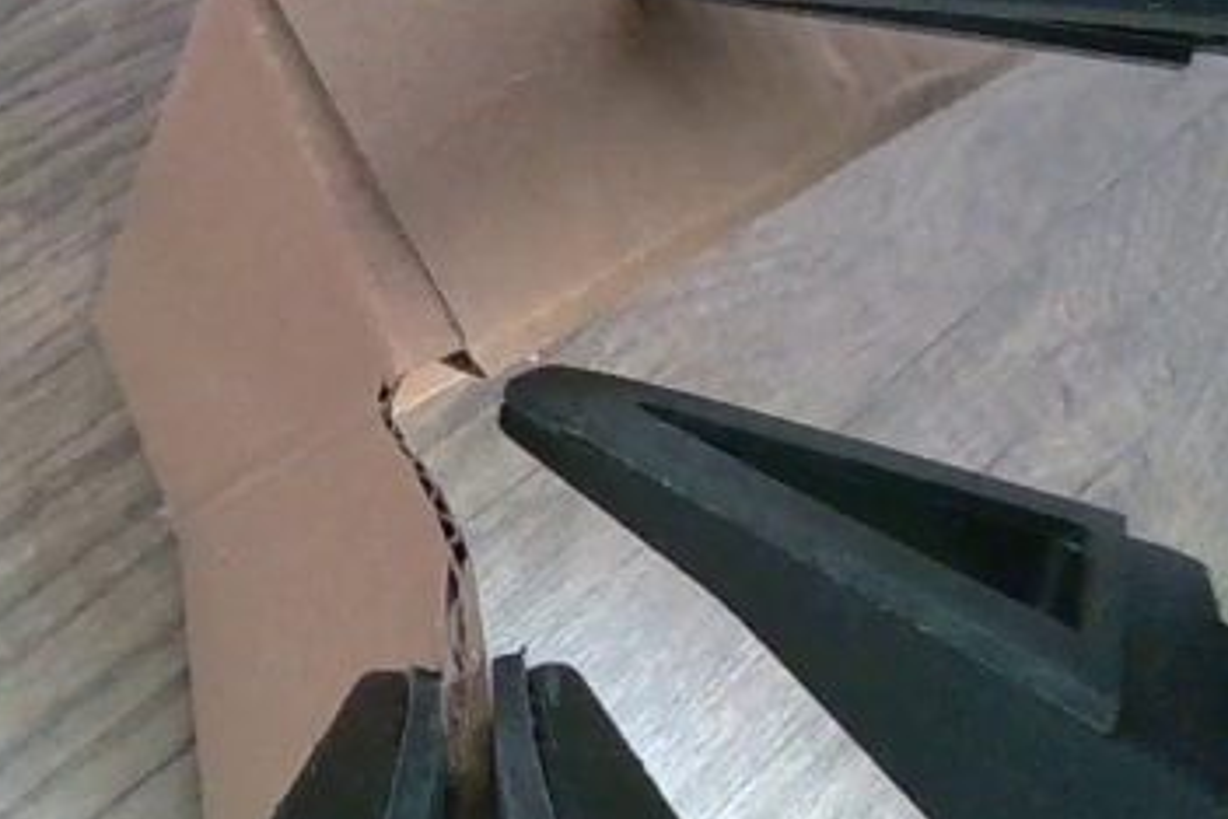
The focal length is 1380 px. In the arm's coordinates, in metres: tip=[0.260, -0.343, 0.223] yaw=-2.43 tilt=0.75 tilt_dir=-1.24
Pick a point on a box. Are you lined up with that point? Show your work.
Box: pixel (435, 145)
Where the gripper would land, going straight down: (146, 649)
Gap right in the picture ≈ 0.007 m
Gap up in the picture ≈ 0.054 m
Picture right, in the arm's axes = (cos(yaw), sin(yaw)) = (cos(-2.43), sin(-2.43)) = (-0.757, -0.653)
Picture up, in the arm's axes = (-sin(yaw), cos(yaw)) = (0.653, -0.757)
Move = gap right * picture right + gap up * picture up = 0.007 * (-0.757, -0.653) + 0.054 * (0.653, -0.757) = (0.030, -0.045) m
Target = tip + move = (0.260, -0.343) + (0.030, -0.045) = (0.290, -0.388) m
Length of the move = sqrt(0.030^2 + (-0.045)^2) = 0.054 m
Lined up (within 0.02 m)? 0.054 >= 0.02, so no
